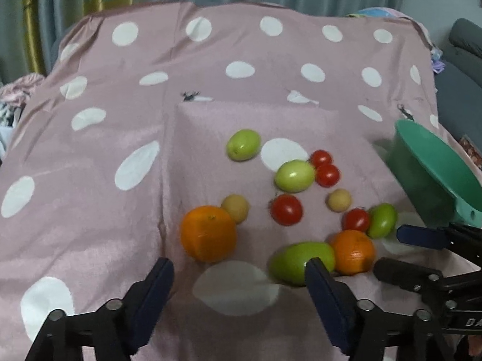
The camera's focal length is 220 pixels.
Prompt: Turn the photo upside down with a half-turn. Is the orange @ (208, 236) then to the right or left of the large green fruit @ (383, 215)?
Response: right

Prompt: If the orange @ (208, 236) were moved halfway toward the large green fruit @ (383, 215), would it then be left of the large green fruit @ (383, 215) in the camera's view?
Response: yes

